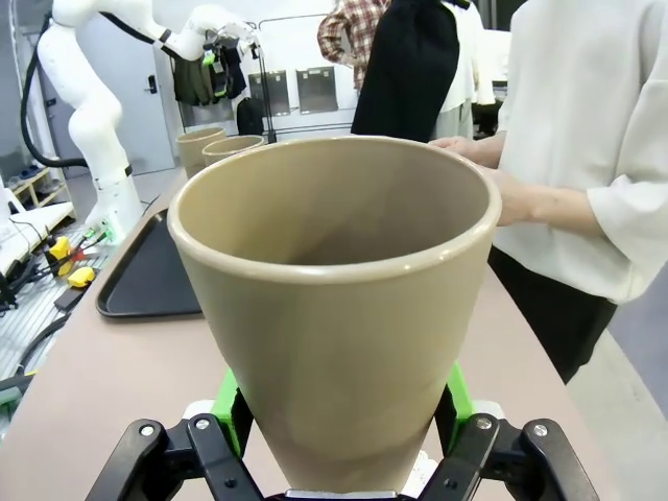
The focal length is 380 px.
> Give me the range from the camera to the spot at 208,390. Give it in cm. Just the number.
34.1
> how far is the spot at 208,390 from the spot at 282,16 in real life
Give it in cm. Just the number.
424.6
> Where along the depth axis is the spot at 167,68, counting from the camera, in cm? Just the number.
348.0
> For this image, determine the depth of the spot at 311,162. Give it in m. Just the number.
0.118
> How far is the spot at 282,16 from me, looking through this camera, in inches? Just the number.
137.2
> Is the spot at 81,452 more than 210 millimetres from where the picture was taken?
Yep
